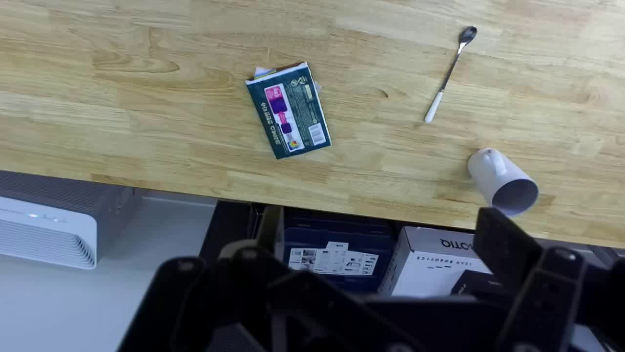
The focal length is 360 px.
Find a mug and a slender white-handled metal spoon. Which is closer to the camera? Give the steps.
Mug: at (509, 188), depth ≈ 68.7 cm
Slender white-handled metal spoon: at (469, 32), depth ≈ 59.2 cm
Compare the depths: 59.2 < 68.7
Answer: slender white-handled metal spoon
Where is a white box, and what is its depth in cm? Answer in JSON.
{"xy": [435, 254], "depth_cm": 107.8}
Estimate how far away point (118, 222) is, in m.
1.24
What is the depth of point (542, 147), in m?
0.72
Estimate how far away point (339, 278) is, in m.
1.24
